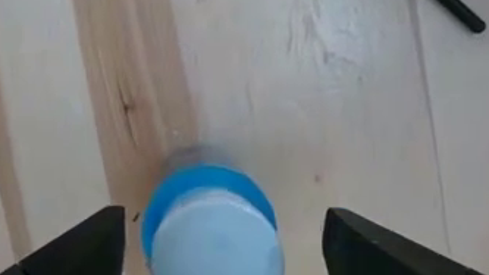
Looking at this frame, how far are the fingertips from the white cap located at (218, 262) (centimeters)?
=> about 0.8 centimeters
